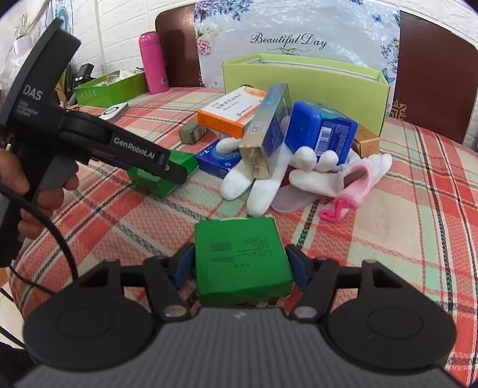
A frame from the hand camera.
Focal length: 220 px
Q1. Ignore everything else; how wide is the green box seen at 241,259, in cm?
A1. Around 5.2 cm across.

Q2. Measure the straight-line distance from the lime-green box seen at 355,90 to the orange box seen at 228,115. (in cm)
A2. That's roughly 19.0 cm.

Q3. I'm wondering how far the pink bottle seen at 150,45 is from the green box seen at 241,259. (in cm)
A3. I'd say 62.8 cm.

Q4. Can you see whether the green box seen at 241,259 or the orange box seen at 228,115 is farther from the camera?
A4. Probably the orange box.

